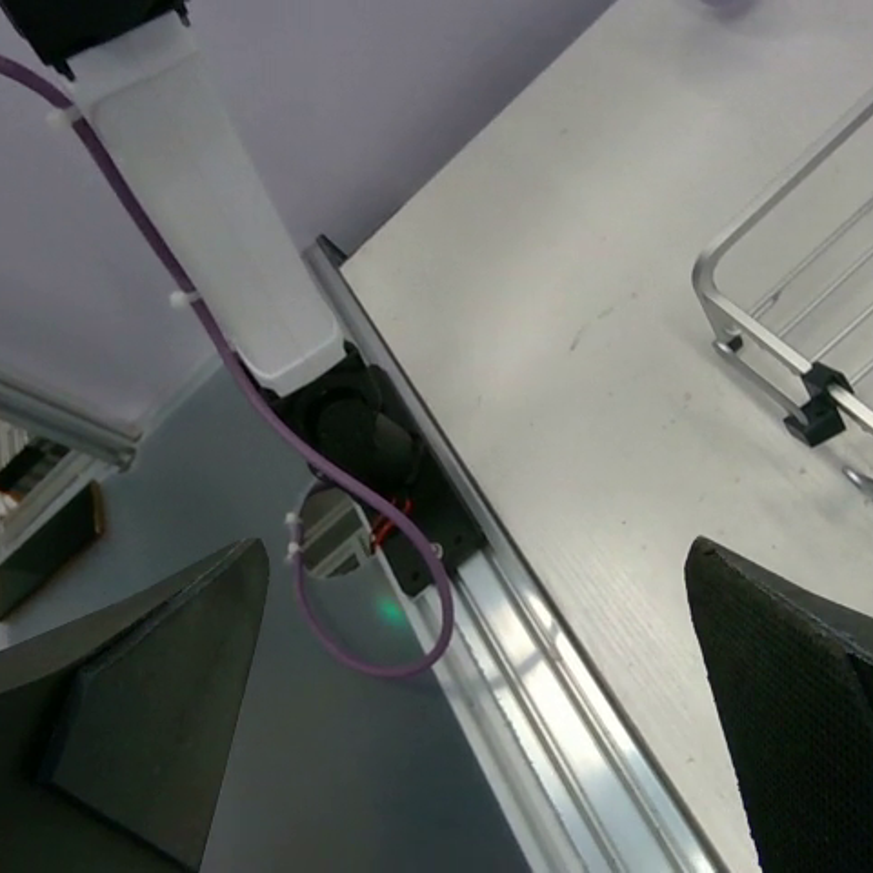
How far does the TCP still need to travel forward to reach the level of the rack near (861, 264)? 27.8 cm.
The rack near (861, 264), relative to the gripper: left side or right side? Right.
